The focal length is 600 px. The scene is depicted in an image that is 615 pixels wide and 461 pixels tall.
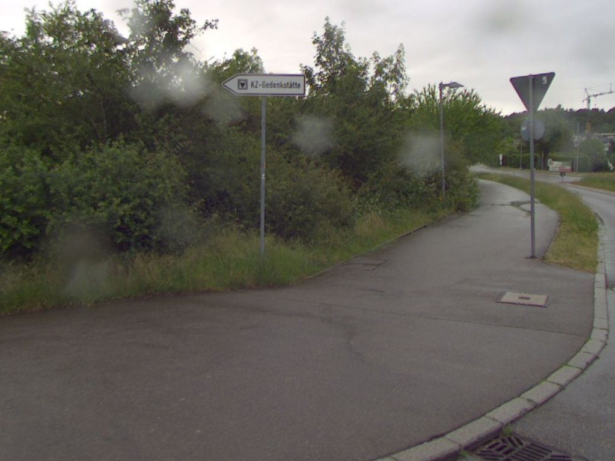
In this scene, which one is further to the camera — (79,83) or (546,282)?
(79,83)

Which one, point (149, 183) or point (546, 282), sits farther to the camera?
point (149, 183)

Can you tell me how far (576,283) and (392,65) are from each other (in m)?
17.1

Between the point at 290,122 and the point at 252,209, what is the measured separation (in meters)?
7.60

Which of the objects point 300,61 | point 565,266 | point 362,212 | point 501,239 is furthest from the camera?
point 300,61

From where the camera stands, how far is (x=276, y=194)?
37.8 ft

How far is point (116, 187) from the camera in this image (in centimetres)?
941

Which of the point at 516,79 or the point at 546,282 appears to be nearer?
the point at 546,282

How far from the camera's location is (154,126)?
12.4m

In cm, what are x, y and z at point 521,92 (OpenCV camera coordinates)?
(391, -244, 1120)

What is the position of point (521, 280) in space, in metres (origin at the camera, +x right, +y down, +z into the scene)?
(3.04, 0.67, 8.98)

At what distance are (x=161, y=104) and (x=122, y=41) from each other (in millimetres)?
1989

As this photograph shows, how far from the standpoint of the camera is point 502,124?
50.8 meters

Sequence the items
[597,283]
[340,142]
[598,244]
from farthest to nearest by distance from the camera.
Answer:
[340,142], [598,244], [597,283]

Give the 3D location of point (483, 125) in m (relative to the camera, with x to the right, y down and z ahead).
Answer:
(11.92, -6.90, 41.54)

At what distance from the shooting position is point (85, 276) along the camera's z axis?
888 cm

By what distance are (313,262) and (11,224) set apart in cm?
517

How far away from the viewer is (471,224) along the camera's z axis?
17727 millimetres

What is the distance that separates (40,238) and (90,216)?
1.28 metres

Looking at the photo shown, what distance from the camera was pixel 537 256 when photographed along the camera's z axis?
11.1 meters

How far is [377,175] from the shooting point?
19949 mm

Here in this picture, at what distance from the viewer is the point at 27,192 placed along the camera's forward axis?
368 inches

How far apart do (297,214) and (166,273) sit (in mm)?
3822
